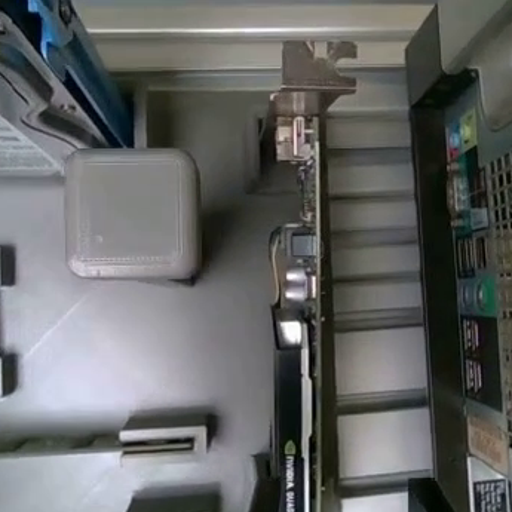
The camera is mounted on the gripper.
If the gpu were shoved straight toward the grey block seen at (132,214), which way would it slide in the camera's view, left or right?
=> left
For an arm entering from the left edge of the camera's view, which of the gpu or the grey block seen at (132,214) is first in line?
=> the grey block
